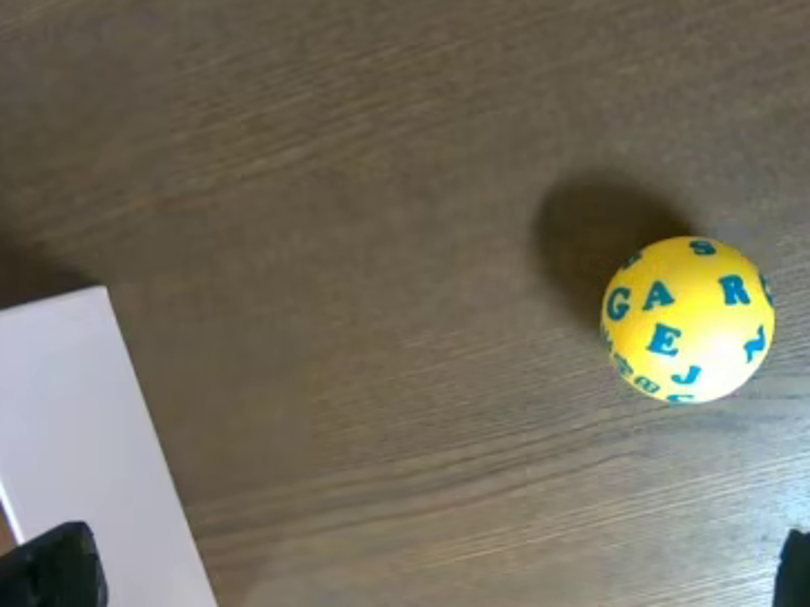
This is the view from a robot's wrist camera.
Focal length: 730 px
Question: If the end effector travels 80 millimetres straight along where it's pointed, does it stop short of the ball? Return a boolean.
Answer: true

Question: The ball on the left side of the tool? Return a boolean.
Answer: false

